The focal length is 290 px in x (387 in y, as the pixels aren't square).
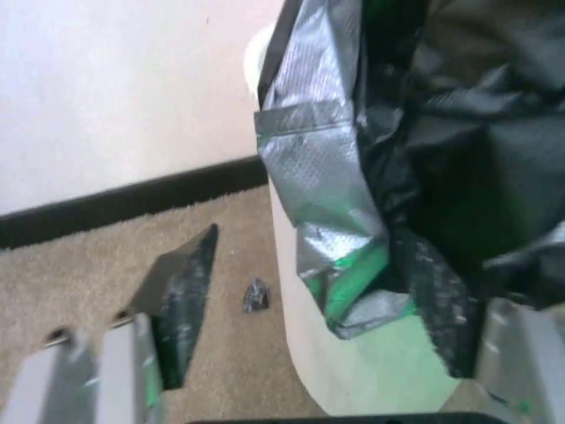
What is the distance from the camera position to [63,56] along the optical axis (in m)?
0.387

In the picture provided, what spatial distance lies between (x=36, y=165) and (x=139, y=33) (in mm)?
233

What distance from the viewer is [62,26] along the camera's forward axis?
14.55 inches

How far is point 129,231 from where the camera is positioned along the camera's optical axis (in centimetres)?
50.6

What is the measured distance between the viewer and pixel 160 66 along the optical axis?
1.409 ft

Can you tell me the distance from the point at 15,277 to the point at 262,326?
39.9cm

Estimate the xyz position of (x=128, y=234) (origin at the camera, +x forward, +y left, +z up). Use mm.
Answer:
(501, 268, -27)

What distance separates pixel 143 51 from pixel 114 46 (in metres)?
0.037

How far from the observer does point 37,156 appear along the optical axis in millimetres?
439

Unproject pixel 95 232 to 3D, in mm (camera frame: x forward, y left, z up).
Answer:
(506, 332, -24)

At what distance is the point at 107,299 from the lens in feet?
1.399

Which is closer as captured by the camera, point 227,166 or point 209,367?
point 209,367

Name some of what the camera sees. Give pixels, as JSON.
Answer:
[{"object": "bag", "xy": [329, 194]}]

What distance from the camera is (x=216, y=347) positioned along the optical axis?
0.381 meters

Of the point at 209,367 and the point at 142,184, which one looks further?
the point at 142,184

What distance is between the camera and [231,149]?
0.532 m

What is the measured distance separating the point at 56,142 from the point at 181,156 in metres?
0.184
